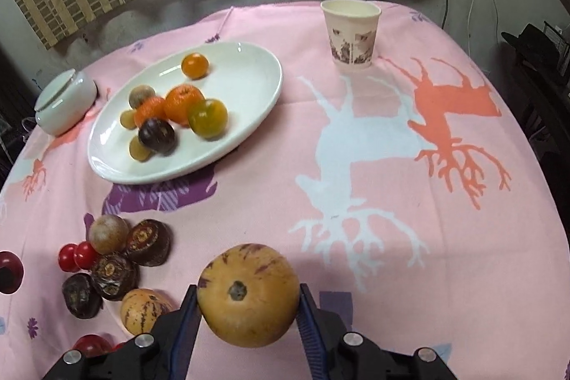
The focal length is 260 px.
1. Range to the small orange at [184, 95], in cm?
The small orange at [184, 95] has a depth from the camera of 24.0 centimeters.
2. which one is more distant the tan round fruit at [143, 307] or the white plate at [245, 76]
From the camera's viewpoint, the farther of the tan round fruit at [143, 307] and the white plate at [245, 76] is the white plate.
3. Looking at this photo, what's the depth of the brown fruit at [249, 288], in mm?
The brown fruit at [249, 288] has a depth from the camera of 100 millimeters.
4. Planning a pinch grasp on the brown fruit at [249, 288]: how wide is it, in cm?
In reality, the brown fruit at [249, 288] is 4.3 centimeters wide.
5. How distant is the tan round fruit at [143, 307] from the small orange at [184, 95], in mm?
The distance separating the small orange at [184, 95] and the tan round fruit at [143, 307] is roughly 209 millimeters.
